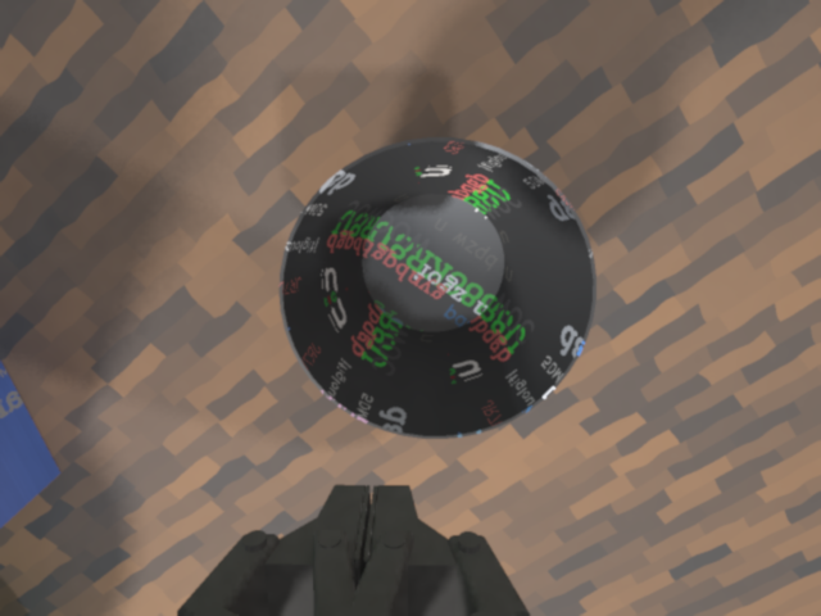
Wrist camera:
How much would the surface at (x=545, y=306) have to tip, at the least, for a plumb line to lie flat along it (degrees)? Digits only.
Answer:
22
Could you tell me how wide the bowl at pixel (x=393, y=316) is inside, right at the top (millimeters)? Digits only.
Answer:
102
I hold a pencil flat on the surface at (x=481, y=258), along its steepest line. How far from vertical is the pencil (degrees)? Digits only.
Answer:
90
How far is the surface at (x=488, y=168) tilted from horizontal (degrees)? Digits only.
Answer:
69
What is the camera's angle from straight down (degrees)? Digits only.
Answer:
19
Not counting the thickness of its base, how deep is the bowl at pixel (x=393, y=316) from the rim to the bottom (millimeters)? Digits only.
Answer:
51
